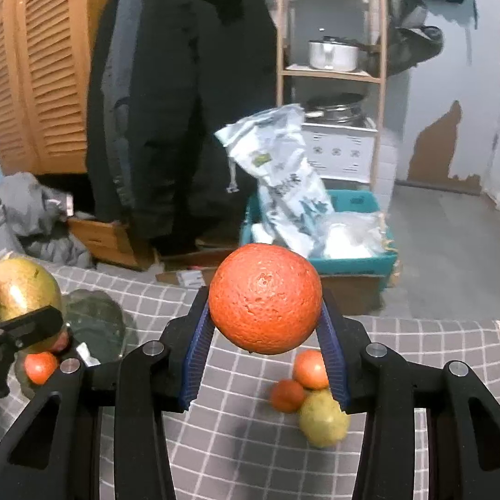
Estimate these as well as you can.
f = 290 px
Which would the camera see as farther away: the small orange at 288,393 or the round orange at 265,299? small orange
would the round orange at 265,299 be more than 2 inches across no
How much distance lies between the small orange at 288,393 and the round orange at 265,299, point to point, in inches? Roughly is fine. 12
